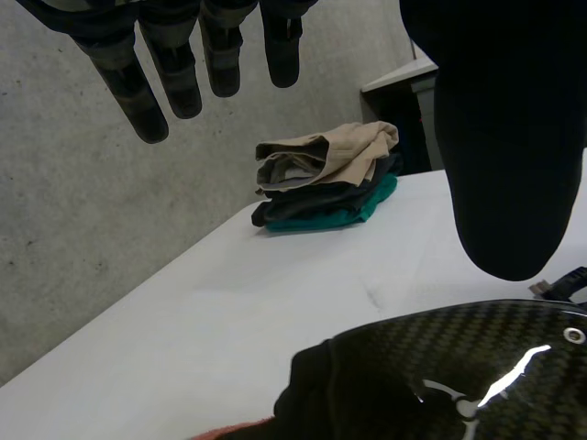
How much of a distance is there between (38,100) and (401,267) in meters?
0.638

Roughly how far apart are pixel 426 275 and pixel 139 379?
1.160 feet

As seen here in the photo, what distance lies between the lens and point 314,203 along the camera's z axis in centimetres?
60.7

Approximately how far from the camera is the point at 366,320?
1.244ft

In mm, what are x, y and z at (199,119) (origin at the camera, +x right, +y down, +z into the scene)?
(-233, -255, 883)

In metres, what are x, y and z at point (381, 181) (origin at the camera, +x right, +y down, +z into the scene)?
(0.155, -0.076, 0.646)

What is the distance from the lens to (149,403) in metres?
0.372

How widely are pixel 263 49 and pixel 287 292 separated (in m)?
0.893

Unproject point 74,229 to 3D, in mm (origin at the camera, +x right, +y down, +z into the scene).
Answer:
(-387, 11, 630)

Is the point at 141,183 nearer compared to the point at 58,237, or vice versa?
the point at 58,237

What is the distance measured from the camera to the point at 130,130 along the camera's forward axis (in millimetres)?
731

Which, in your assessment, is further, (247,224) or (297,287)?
(247,224)

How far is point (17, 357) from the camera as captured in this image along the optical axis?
54.9 centimetres

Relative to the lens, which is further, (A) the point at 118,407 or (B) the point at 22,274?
(B) the point at 22,274

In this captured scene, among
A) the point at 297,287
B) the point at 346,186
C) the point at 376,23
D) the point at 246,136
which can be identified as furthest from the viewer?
the point at 376,23

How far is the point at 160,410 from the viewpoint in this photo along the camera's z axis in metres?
0.357

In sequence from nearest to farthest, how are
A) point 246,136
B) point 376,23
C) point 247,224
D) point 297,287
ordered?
point 297,287 < point 247,224 < point 246,136 < point 376,23

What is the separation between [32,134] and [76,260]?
0.222m

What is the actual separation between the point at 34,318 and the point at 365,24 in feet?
6.150

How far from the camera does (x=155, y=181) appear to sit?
769 millimetres

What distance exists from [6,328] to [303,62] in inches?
45.64

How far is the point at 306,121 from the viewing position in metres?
1.287

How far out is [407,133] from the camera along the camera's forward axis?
6.135 ft
